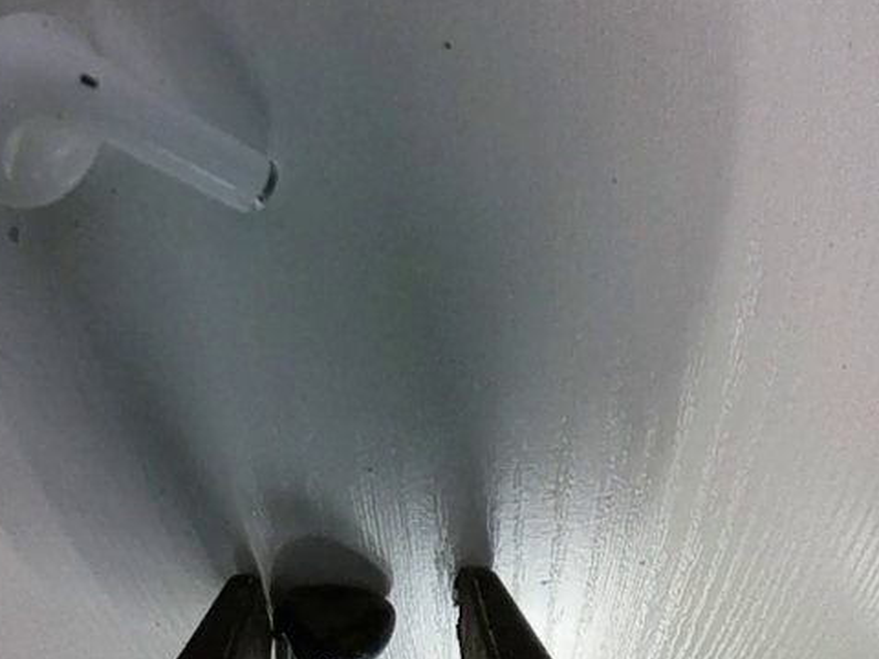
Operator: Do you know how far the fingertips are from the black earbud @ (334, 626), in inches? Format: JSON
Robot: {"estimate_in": 0.3}
